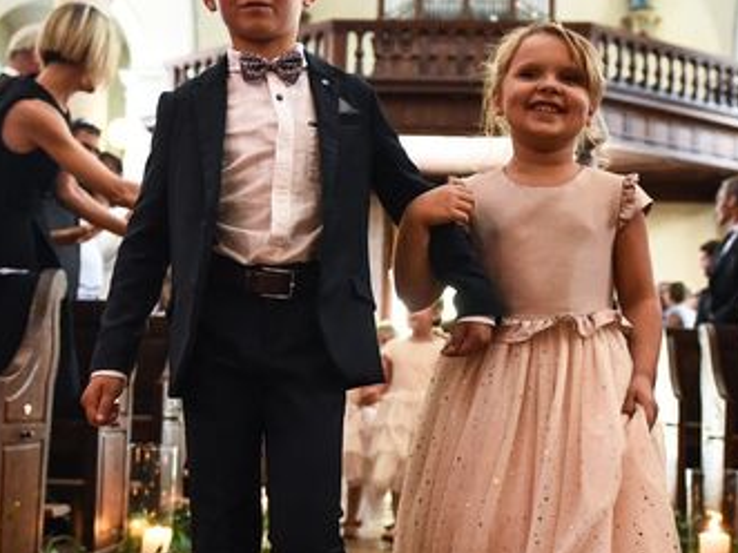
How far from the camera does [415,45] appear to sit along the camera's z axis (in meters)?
13.7

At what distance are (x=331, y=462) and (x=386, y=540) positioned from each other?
175 inches

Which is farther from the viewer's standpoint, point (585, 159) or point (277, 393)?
point (585, 159)

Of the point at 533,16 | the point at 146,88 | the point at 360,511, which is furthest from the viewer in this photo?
the point at 146,88

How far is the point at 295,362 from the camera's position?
90.0 inches

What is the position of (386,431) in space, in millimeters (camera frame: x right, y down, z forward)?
(93, 801, 6656)

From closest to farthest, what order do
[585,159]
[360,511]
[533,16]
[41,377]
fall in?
1. [585,159]
2. [41,377]
3. [360,511]
4. [533,16]

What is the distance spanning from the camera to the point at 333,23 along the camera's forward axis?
537 inches

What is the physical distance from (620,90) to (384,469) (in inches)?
311

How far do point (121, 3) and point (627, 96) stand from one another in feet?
27.8

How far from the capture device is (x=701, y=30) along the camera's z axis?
57.5ft

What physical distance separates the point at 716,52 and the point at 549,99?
1581cm

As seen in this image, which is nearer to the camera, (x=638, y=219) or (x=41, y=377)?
(x=638, y=219)

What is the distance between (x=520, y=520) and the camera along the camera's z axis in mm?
2424

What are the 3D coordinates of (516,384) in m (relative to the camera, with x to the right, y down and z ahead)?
(0.29, 0.21, 2.49)

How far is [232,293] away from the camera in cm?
233

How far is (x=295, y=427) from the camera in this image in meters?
2.28

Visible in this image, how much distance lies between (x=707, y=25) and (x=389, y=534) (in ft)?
41.5

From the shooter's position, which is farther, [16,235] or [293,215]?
[16,235]

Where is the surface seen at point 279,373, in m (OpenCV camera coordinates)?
(-0.16, 0.17, 2.29)

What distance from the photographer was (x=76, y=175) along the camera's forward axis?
399cm

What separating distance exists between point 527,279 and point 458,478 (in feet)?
1.35

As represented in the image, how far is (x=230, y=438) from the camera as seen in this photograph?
2312 mm
